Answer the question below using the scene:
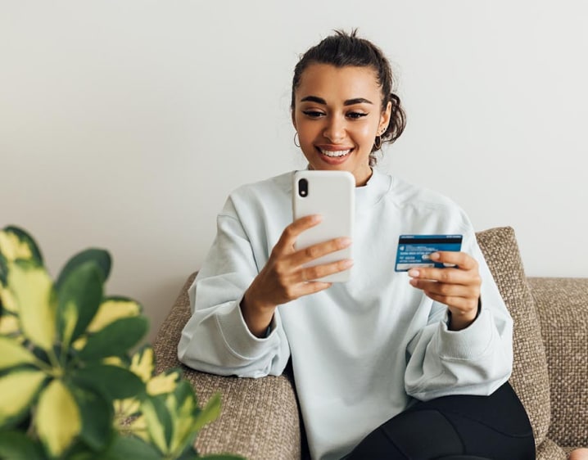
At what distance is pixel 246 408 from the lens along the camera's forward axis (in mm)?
1163

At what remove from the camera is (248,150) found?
1817mm

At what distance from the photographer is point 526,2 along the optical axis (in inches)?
67.6

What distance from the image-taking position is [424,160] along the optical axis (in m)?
1.81

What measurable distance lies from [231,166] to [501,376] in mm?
886

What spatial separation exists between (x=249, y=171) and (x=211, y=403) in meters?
1.38

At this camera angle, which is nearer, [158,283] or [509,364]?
[509,364]

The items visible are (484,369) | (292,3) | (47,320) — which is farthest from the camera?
(292,3)

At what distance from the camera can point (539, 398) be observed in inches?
58.2

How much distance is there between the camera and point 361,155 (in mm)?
1392

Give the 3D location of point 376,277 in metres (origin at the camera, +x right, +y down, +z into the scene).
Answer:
(0.16, 0.10, 1.39)

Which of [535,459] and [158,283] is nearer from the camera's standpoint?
[535,459]

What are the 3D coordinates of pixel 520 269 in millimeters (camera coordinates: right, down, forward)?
(507, 89, 1552)

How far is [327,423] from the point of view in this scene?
4.42ft

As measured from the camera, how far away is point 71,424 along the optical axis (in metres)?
0.40

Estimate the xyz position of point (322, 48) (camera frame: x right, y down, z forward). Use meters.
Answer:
(0.06, -0.37, 1.40)

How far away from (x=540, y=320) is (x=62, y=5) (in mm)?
1413

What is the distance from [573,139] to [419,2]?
21.1 inches

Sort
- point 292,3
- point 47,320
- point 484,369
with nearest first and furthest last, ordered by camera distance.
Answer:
1. point 47,320
2. point 484,369
3. point 292,3

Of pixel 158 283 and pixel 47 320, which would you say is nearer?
pixel 47 320

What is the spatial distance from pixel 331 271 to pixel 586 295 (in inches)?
33.7

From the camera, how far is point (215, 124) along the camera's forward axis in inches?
70.9

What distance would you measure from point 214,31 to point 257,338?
2.91 ft
